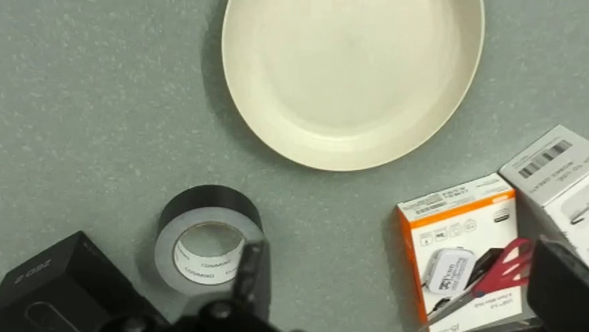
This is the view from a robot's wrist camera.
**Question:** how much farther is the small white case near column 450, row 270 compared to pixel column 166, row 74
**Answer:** By about 0.075 m.

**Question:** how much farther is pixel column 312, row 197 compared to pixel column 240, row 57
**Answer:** By about 0.089 m.

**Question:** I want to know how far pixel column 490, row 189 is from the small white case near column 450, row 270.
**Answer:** About 0.103 m.

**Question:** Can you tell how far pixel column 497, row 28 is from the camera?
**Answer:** Roughly 0.518 m from the viewpoint.

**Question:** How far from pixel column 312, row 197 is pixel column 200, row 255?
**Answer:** Just about 0.150 m.

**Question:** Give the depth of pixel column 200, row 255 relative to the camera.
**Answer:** Maybe 0.581 m.

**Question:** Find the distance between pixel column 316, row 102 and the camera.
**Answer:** Somewhere near 0.517 m.

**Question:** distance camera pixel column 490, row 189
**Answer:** The depth is 0.561 m.

